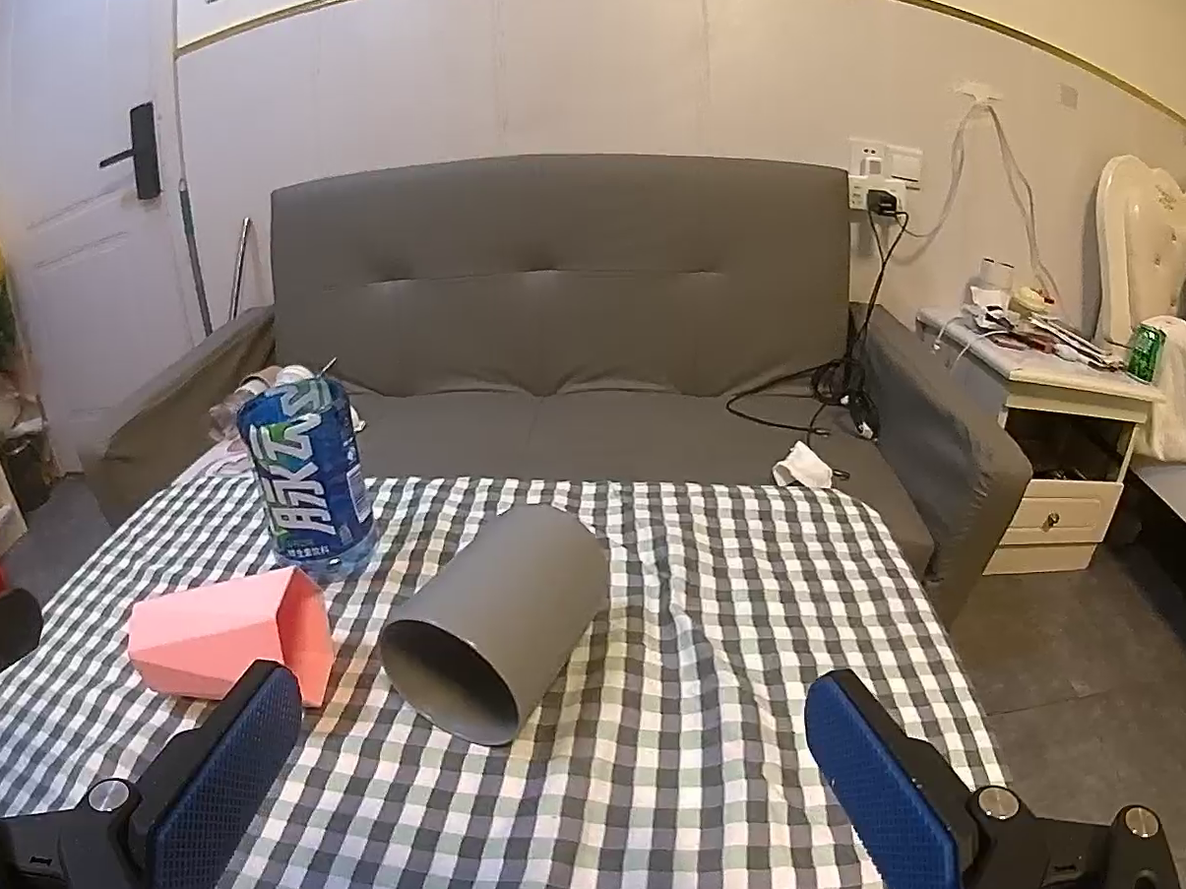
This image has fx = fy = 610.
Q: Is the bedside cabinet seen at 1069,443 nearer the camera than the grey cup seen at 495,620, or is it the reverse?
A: grey cup
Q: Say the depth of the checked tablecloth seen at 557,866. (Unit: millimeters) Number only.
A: 193
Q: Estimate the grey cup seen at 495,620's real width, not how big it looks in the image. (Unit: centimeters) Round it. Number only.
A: 7
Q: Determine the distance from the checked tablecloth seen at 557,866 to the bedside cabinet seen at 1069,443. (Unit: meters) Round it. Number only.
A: 1.36
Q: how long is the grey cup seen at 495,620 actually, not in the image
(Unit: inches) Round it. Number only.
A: 5
